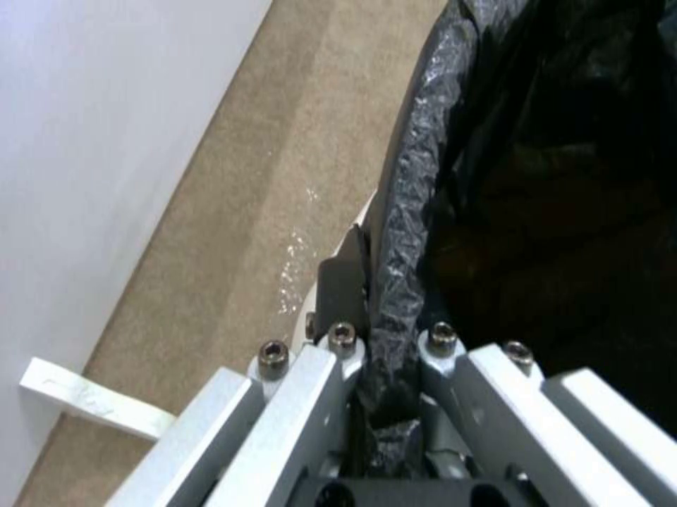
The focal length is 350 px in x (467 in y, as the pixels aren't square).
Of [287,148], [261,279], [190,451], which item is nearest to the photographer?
[190,451]

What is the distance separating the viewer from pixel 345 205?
616mm

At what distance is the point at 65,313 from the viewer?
0.39 meters

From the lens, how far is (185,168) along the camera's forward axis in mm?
581

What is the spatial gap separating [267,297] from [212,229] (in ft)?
0.43

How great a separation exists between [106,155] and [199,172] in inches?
7.93

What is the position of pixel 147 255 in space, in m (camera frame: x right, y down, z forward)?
(-0.293, 0.003, 0.527)

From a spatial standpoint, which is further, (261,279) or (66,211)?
(261,279)

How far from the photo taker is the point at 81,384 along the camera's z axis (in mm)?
377

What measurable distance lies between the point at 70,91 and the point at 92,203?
9.8 cm

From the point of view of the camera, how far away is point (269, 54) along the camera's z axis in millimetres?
754

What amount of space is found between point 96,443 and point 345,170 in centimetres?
48.7

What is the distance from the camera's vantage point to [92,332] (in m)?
0.44

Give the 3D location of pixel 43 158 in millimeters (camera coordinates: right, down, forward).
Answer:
(-286, -70, 332)

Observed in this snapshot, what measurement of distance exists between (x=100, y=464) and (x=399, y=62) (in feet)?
2.56

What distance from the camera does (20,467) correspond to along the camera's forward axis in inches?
14.72

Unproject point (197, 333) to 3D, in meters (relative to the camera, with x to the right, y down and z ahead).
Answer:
(-0.199, 0.085, 0.489)

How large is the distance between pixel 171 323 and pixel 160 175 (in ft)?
0.55

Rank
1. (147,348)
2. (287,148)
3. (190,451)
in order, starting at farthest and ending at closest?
(287,148) → (147,348) → (190,451)

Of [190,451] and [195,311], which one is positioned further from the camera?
[195,311]

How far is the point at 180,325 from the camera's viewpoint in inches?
19.32

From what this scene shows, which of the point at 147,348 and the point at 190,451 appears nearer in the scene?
the point at 190,451

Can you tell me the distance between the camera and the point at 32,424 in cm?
37.4
